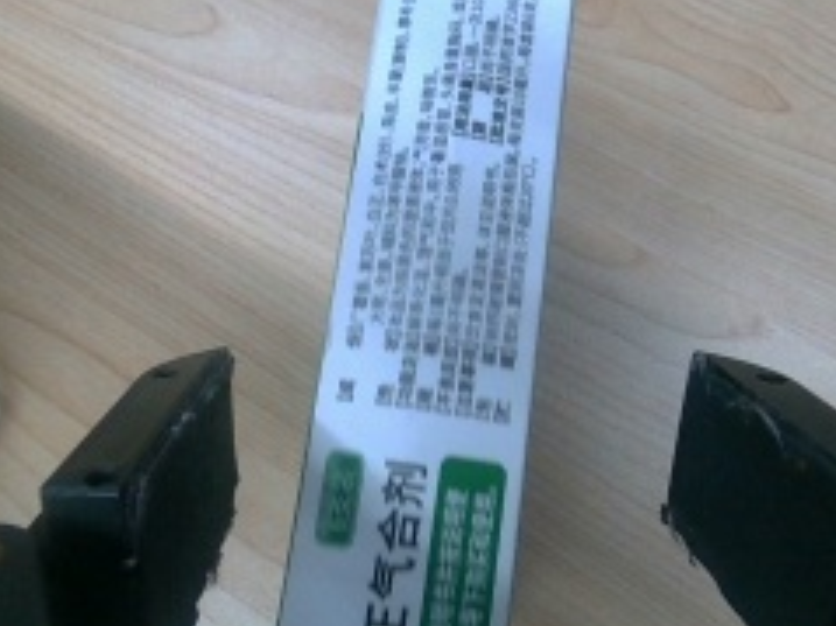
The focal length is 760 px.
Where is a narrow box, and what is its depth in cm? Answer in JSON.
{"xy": [428, 386], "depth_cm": 9.5}
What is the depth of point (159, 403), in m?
0.085
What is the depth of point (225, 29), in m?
0.211
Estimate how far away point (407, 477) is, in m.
0.093
